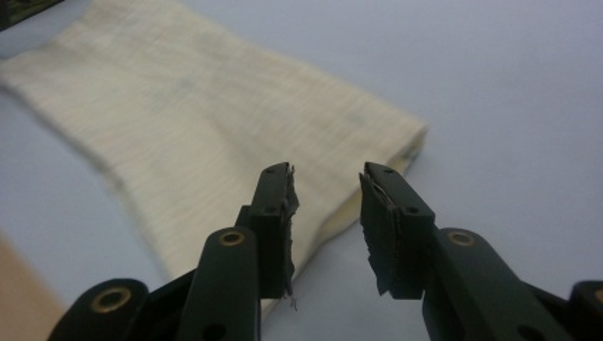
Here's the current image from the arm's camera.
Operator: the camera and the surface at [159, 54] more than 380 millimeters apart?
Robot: No
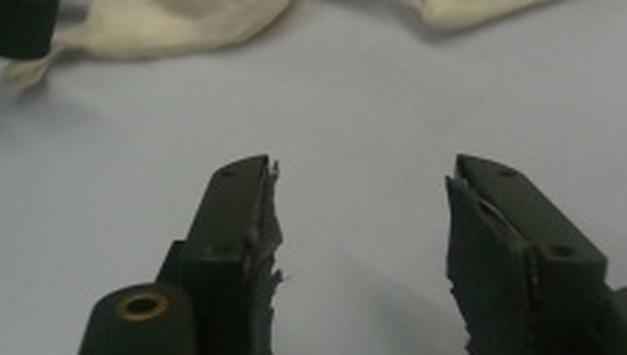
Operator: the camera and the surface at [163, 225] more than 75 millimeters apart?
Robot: Yes
